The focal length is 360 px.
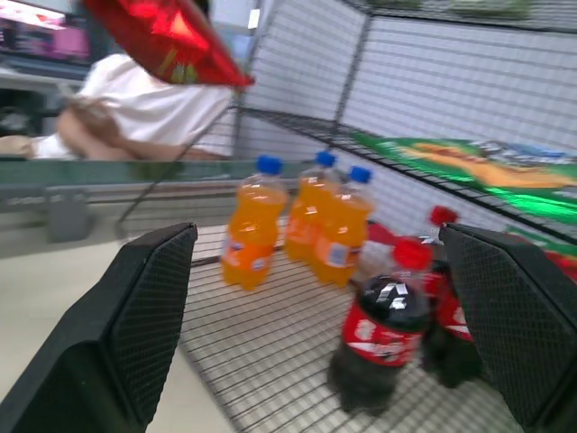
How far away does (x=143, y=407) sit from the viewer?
6.8 centimetres

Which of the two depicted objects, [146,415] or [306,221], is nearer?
[146,415]

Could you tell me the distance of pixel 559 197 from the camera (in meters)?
0.21

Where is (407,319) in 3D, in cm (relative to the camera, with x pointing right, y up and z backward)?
(10.4, -8.7, -29.9)

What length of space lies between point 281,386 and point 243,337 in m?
0.07

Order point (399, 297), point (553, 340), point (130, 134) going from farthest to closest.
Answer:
point (130, 134) → point (399, 297) → point (553, 340)

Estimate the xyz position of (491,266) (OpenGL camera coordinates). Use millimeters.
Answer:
(45, -11, -77)

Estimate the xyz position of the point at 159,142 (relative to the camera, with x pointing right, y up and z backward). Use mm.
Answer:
(-364, 213, -1035)

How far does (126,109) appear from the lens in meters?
0.99

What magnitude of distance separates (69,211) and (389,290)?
41.1 cm

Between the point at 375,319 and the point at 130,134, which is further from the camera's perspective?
the point at 130,134

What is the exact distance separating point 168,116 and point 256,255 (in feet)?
2.52

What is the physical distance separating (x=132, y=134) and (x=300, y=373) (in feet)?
2.95

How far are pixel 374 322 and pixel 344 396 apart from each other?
0.08 meters

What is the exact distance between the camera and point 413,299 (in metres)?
0.31

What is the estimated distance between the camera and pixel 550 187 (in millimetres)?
225

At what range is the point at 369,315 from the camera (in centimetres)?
31.1

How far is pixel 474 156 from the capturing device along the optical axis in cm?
28.7

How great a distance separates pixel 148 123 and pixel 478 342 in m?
1.09

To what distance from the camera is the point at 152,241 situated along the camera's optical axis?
8.0cm

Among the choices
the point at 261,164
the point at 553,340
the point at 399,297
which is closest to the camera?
the point at 553,340

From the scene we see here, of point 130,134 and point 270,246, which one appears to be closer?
point 270,246

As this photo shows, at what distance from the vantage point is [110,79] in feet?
3.21
